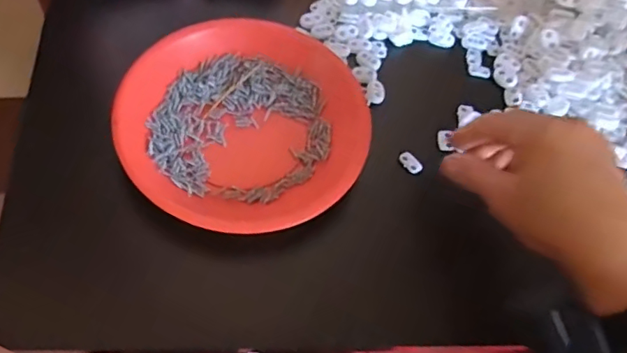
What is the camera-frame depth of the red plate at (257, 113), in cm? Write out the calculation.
Edges: (110, 126), (372, 126)
True size across the view ~ 21.1 cm
Size in the image = 372 - 110 = 262 px
Focal length ~ 520 px
Distance = focal length * true size / size in the image = 520 * 21.1 / 262 = 41.9 cm
